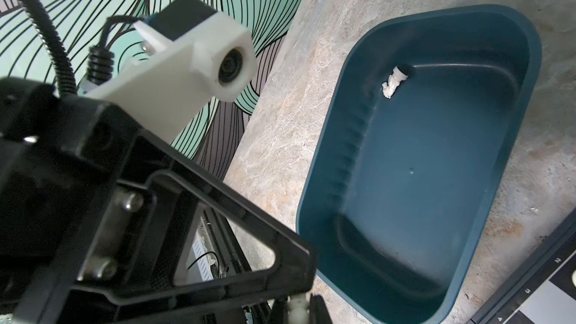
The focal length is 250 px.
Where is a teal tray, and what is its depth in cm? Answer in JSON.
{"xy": [413, 196], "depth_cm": 25.9}
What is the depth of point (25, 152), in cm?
6.6
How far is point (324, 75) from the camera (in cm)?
39.2
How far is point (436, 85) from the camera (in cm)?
26.2
